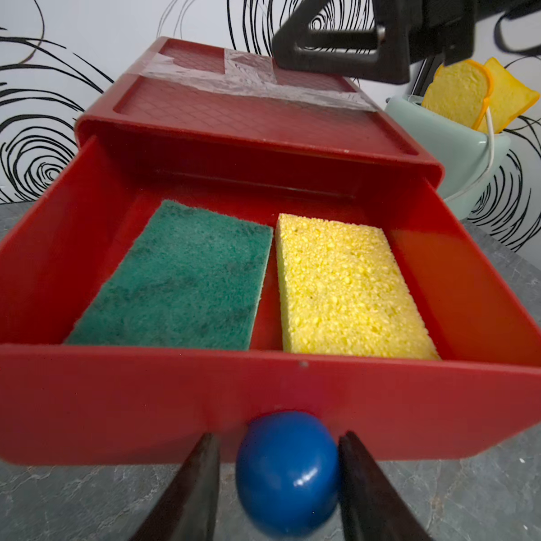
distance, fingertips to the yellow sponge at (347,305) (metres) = 0.075
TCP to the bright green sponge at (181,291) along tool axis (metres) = 0.062
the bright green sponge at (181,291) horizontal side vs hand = left
